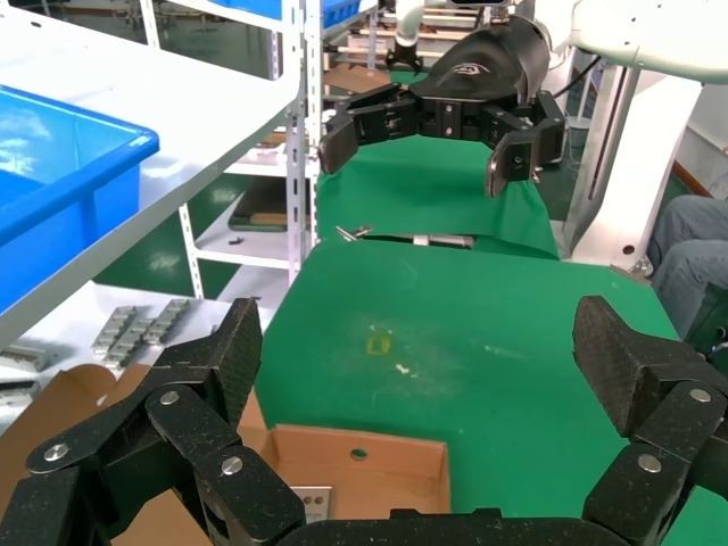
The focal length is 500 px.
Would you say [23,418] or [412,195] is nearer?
[23,418]

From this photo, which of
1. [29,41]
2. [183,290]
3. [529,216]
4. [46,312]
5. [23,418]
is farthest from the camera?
[183,290]

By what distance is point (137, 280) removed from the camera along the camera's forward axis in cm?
211.2

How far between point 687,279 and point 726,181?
6.301ft

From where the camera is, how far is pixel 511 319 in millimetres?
737

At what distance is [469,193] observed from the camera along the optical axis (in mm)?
1302

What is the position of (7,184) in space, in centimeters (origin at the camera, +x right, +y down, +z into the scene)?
(-28.5, -7.1, 40.5)

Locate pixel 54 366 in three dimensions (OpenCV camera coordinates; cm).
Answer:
(-48.1, 14.6, 78.1)

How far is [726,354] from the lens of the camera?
186.3 centimetres

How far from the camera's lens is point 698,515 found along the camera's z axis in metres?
0.48

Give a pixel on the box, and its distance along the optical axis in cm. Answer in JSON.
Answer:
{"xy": [377, 471], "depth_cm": 51.5}

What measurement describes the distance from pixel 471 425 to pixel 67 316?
732 mm

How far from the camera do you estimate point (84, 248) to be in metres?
0.34

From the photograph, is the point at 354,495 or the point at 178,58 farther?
the point at 178,58

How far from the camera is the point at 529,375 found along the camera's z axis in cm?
64.1

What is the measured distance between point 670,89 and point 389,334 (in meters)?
1.49

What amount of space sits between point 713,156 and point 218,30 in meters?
4.02

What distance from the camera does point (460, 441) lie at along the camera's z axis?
555 millimetres
